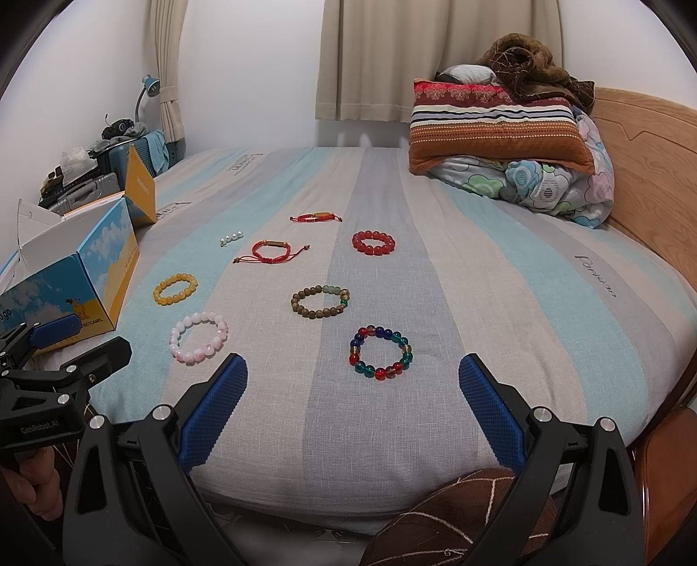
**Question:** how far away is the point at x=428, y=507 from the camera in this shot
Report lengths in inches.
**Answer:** The depth is 6.1 in.

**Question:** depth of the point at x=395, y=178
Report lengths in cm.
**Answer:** Roughly 84.8 cm from the viewpoint.

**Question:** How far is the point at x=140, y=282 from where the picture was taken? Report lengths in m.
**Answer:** Maybe 0.317 m.

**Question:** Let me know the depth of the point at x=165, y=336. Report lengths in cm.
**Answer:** Somewhere near 24.3 cm.

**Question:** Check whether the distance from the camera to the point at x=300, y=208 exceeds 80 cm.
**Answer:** no

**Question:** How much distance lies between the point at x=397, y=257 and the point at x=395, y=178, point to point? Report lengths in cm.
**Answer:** Roughly 55.4 cm in a straight line.

